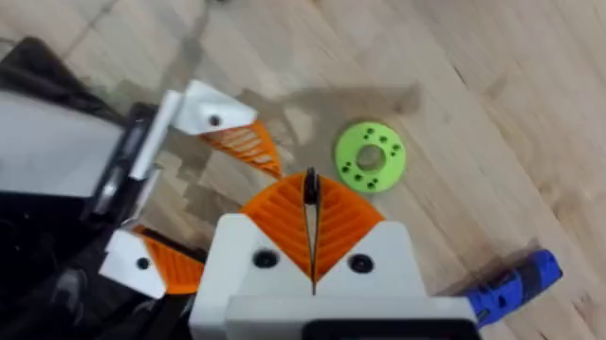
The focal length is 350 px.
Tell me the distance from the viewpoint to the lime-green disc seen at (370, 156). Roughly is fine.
Looks like 45 centimeters.
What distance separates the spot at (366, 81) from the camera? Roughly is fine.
Somewhere near 43 centimeters.
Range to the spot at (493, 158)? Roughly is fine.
It's roughly 46 centimeters from the lens.
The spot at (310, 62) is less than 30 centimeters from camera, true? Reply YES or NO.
NO
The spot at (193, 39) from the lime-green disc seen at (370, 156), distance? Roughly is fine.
That's roughly 26 centimeters.
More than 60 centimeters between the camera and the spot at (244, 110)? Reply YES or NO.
NO
